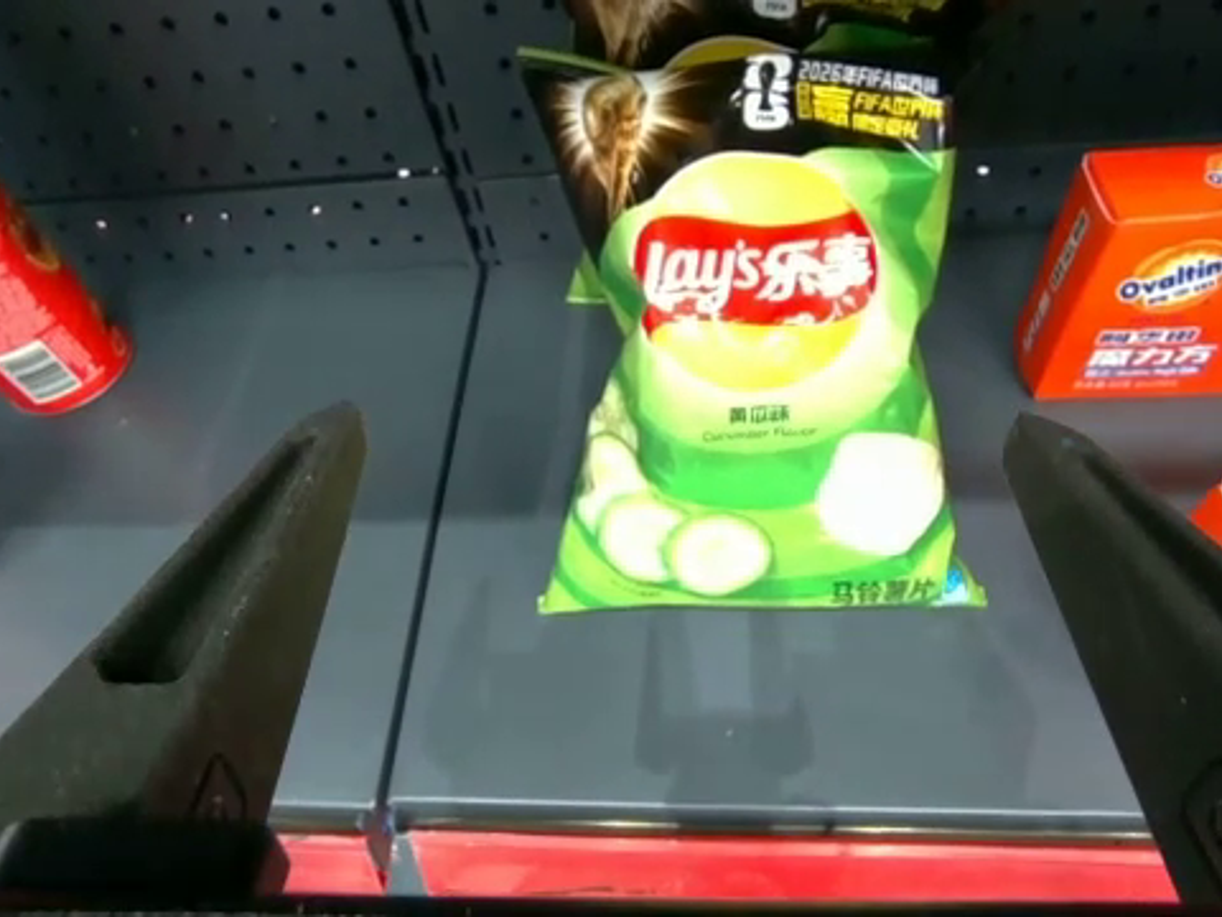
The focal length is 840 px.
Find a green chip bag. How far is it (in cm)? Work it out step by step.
Pixel: (757, 166)
Opposite edges: (743, 61), (763, 604)
Size in the image = sqrt((763 - 743)^2 + (604 - 61)^2) = 543 px
Actual size ≈ 18.5 cm
Distance from the camera = focal length * actual size / size in the image = 840 * 18.5 / 543 = 28.6 cm
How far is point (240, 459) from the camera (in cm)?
40.4
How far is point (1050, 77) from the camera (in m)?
0.368
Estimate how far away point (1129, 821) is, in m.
0.278
